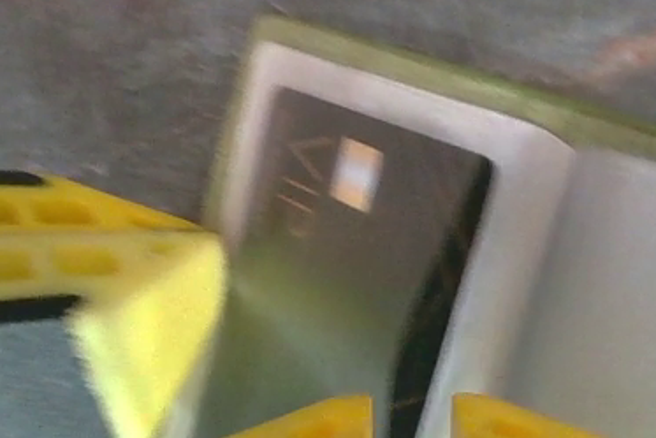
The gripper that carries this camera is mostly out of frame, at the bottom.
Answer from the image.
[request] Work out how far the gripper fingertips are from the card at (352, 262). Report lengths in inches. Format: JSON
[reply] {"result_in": 1.4}
